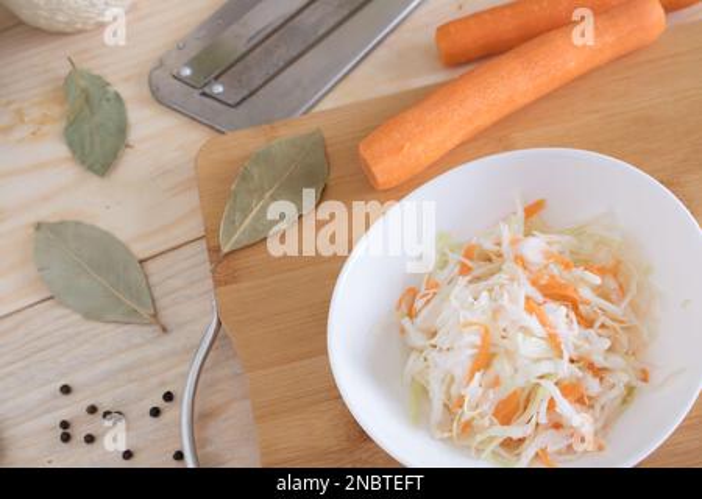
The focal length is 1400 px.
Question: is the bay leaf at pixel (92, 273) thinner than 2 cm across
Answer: No.

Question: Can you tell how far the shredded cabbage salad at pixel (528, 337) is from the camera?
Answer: It's 63.9 cm away.

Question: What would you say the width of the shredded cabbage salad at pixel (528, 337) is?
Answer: Around 12.5 cm across.

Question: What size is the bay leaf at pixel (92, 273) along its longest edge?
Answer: It's about 8.6 cm long.

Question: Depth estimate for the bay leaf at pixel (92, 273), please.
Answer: It's about 74.3 cm away.

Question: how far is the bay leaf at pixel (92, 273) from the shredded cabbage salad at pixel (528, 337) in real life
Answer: They're about 24.3 cm apart.

